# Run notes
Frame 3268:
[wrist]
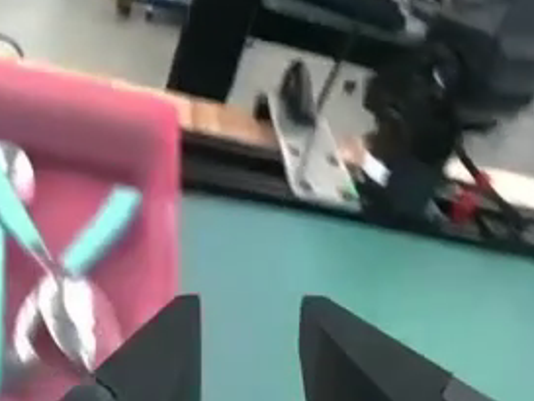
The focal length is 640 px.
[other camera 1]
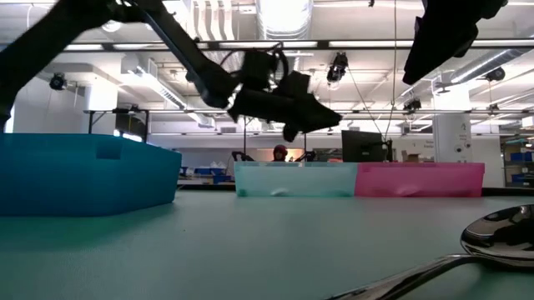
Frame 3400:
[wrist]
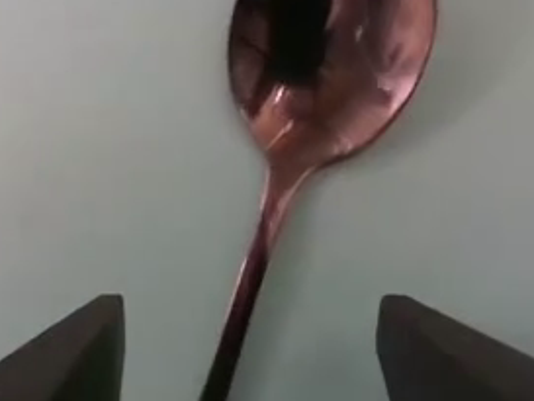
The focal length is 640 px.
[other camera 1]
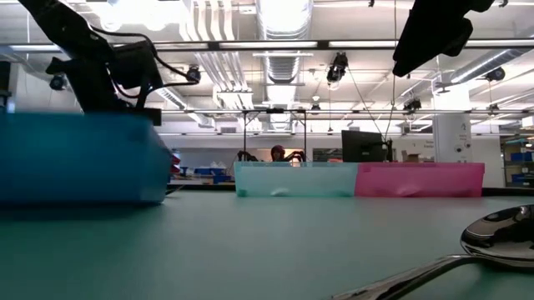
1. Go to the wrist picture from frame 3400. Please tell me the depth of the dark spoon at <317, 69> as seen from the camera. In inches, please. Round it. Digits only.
5
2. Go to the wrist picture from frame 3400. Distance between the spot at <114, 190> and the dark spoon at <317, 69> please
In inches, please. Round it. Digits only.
2
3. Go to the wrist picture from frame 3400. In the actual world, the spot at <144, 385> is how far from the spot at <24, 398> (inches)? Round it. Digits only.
3
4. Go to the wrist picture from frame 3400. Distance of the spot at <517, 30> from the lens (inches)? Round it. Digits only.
5
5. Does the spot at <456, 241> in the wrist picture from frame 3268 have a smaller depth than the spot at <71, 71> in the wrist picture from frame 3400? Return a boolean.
false
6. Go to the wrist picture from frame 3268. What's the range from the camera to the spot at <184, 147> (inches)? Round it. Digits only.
18
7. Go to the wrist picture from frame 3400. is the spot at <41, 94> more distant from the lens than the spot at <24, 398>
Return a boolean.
true
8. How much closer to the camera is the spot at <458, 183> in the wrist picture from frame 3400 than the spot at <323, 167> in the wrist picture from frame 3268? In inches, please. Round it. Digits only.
14
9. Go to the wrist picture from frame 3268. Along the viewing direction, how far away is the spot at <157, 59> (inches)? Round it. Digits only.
118
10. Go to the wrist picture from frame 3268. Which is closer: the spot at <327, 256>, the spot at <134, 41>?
spot at <327, 256>
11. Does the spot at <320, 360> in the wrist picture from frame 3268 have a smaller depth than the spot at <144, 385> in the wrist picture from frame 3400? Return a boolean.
true
